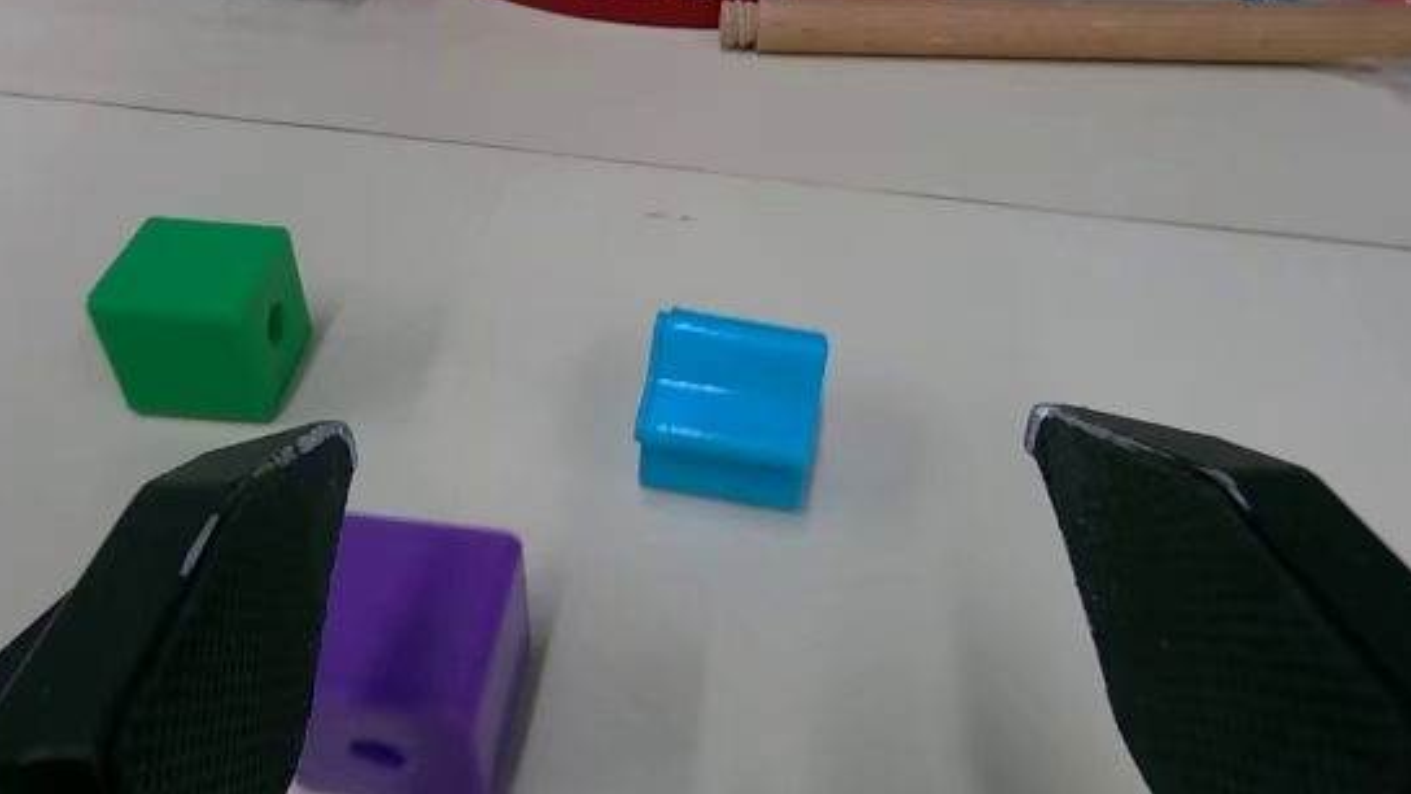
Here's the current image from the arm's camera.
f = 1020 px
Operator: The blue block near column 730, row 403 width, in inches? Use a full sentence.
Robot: To fit around the blue block near column 730, row 403, the fingers should spread 1.2 in.
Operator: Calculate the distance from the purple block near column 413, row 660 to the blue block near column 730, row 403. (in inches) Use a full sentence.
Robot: A straight line from the purple block near column 413, row 660 to the blue block near column 730, row 403 would be 2.9 in long.
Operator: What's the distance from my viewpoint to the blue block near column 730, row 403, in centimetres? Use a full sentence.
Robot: Looking through the camera, the blue block near column 730, row 403 is about 17.8 cm away.
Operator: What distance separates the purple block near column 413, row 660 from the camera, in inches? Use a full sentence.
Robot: From the lens, the purple block near column 413, row 660 is about 5.1 in away.
